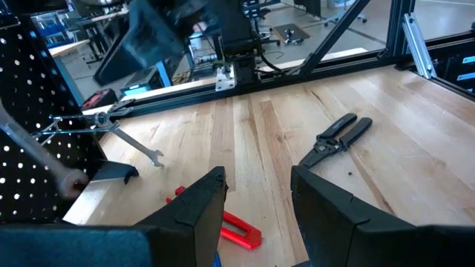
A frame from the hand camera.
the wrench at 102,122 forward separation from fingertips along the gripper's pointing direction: 23.6 cm.
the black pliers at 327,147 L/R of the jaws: Right.
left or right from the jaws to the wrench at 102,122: Left.
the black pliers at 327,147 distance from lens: 35.9 cm.
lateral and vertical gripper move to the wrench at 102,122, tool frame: 20.9 cm to the left and 4.5 cm down.
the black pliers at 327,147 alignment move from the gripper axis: 12.1 cm to the right and 8.4 cm down.
